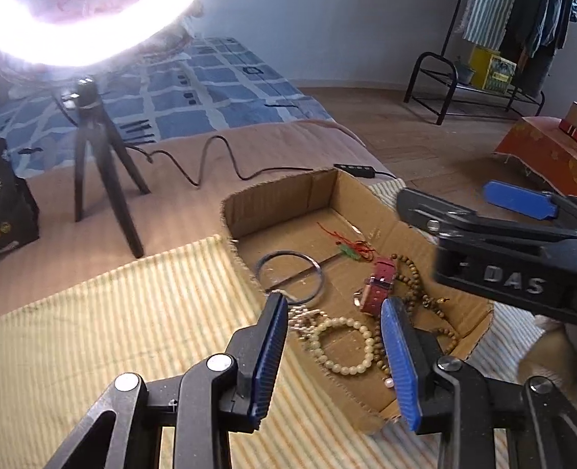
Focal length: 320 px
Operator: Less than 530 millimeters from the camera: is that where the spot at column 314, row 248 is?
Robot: yes
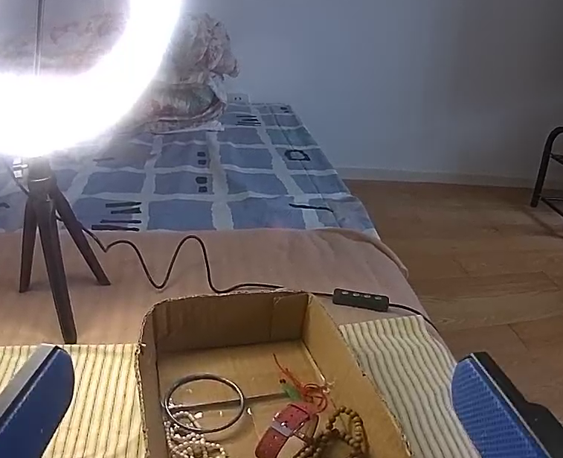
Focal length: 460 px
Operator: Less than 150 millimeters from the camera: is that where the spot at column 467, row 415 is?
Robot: yes
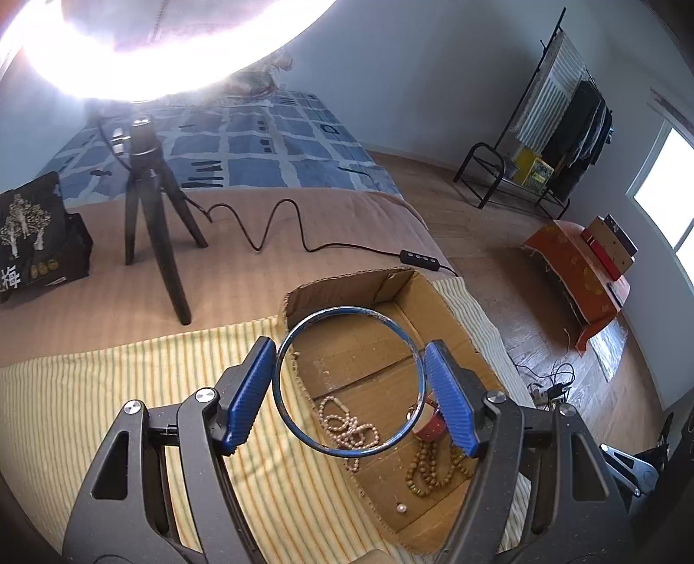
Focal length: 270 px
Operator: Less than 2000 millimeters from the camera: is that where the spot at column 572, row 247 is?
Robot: yes
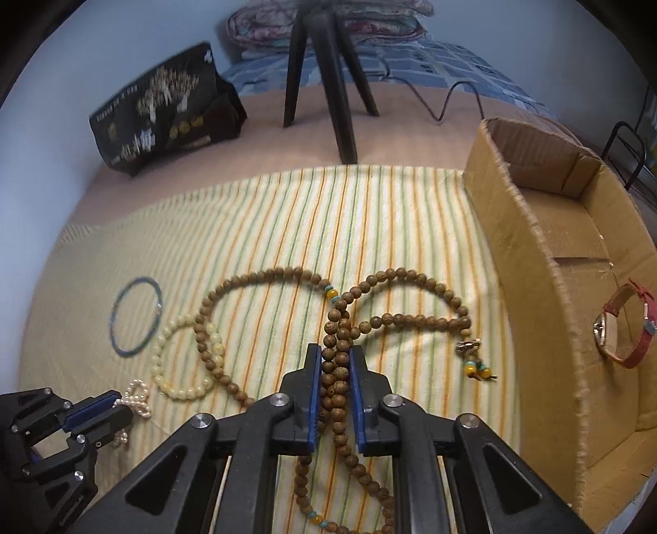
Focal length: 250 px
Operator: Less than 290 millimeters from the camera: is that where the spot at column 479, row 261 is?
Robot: yes
